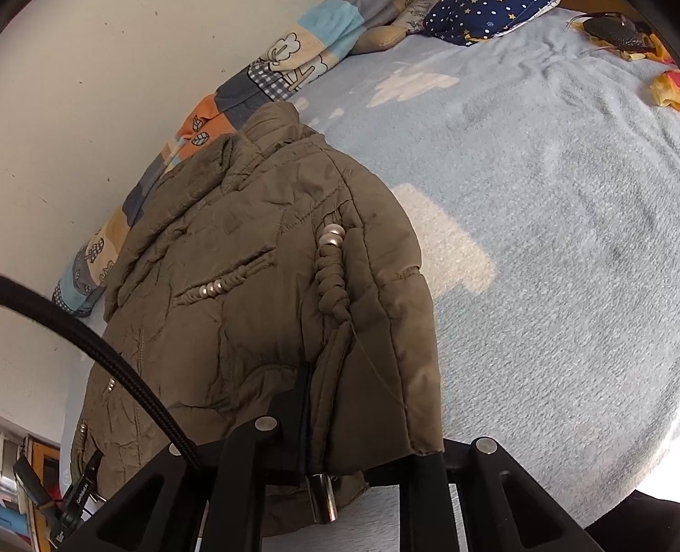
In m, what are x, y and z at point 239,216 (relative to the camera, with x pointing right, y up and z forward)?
(-0.087, 0.054, 0.233)

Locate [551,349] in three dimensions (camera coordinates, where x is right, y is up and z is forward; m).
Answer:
(0.095, -0.031, 0.097)

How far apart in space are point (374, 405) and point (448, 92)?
1.038 feet

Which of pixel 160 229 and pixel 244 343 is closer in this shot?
pixel 244 343

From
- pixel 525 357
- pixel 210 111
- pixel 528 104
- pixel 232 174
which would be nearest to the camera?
pixel 525 357

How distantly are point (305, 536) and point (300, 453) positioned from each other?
0.107 meters

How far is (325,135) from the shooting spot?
33.4 cm

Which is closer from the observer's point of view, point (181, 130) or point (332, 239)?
point (332, 239)

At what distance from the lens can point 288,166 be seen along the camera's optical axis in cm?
23.1

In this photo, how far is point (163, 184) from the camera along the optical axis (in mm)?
506

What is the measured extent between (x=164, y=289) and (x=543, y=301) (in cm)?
32.7

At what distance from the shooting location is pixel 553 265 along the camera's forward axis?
0.112 meters

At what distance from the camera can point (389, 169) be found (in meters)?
0.218

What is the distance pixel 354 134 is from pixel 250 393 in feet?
0.924

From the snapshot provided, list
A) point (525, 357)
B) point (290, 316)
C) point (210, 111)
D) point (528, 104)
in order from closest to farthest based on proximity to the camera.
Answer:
point (525, 357)
point (290, 316)
point (528, 104)
point (210, 111)

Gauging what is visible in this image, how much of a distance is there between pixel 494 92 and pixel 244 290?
11.73 inches

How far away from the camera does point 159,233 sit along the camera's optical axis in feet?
1.136

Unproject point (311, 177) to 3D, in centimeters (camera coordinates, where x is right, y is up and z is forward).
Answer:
(-2.0, 7.3, 19.8)

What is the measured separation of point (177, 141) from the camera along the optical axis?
654 millimetres

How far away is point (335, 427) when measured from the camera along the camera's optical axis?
0.084m

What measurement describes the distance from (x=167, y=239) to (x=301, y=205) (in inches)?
10.51

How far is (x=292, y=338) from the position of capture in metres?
0.134

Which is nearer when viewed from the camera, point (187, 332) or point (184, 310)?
point (187, 332)
